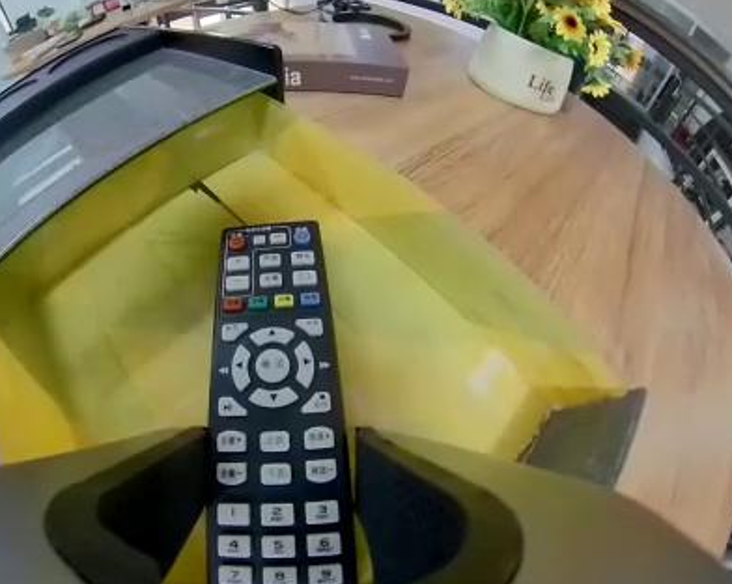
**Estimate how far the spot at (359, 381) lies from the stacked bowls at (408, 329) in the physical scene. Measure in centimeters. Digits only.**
Not visible

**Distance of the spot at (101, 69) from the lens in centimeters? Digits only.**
11.6

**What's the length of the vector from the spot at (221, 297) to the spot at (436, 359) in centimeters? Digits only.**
9.9

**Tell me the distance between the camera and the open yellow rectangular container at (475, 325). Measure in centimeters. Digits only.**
14.3

